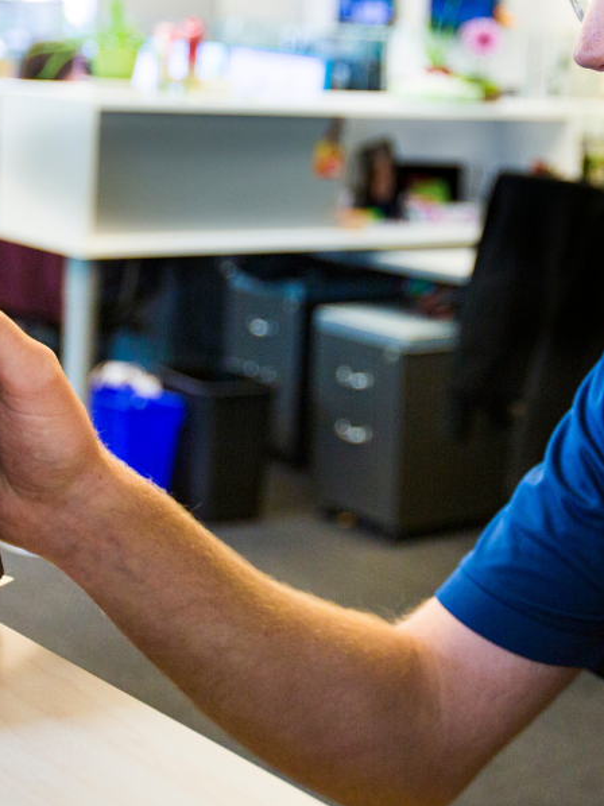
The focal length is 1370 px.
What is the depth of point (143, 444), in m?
3.50
